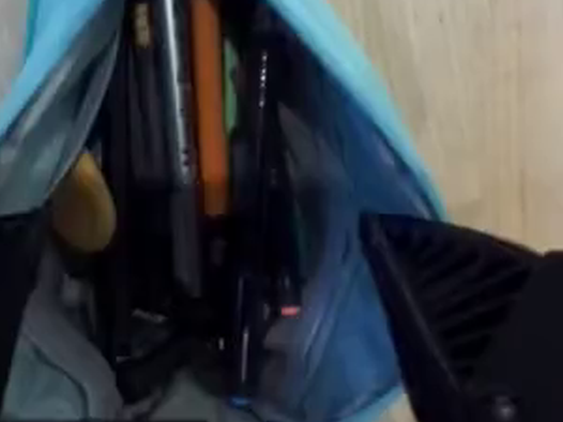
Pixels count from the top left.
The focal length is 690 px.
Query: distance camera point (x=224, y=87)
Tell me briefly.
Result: The distance from the camera to point (x=224, y=87) is 235 mm.
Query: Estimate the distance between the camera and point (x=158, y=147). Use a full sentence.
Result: Seen from the camera, point (x=158, y=147) lies at a depth of 233 mm.
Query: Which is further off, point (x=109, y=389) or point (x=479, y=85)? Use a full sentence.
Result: Of point (x=109, y=389) and point (x=479, y=85), the one sitting further away is point (x=479, y=85).
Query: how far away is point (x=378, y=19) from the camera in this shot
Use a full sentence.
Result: The distance between the camera and point (x=378, y=19) comes out to 292 mm.
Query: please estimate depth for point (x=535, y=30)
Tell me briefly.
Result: The distance from the camera to point (x=535, y=30) is 311 mm.
